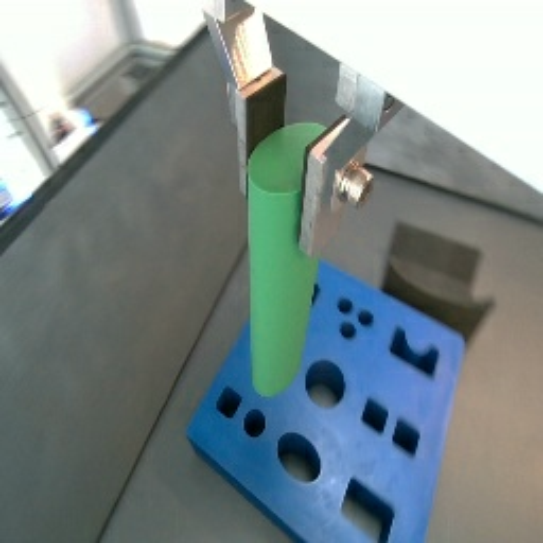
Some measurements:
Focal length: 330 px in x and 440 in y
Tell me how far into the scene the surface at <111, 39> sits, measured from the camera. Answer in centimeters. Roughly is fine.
About 96 cm.
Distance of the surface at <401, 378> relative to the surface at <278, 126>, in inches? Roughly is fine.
Roughly 11 in in a straight line.
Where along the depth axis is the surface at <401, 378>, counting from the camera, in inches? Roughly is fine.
I'd estimate 14 in.
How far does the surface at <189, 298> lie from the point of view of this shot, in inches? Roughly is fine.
Around 17 in.
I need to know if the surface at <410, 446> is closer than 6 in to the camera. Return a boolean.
False
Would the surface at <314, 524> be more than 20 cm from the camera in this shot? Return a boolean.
True
